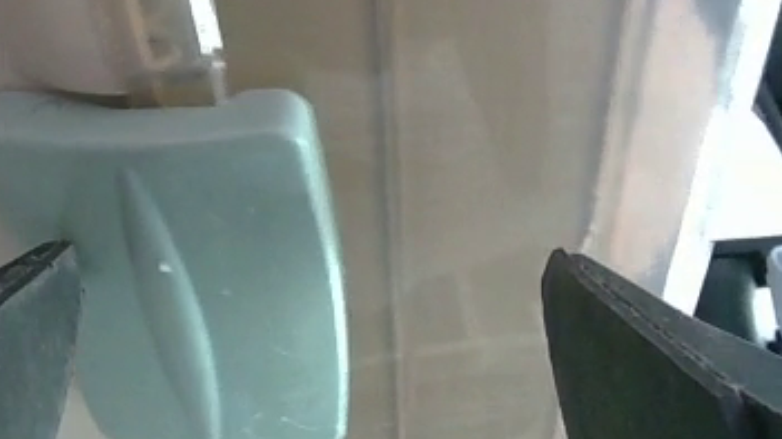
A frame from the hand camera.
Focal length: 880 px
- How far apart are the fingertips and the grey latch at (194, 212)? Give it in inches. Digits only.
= 0.9
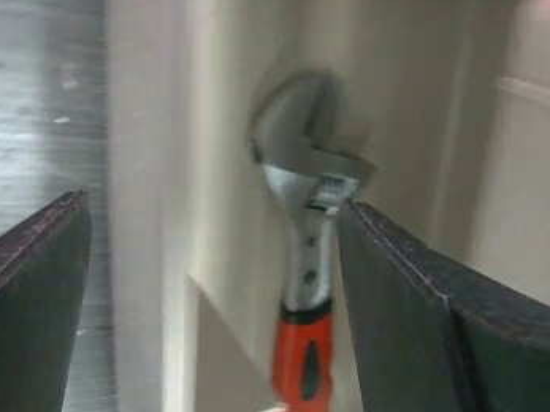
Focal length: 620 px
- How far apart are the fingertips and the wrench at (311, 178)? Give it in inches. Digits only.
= 6.4
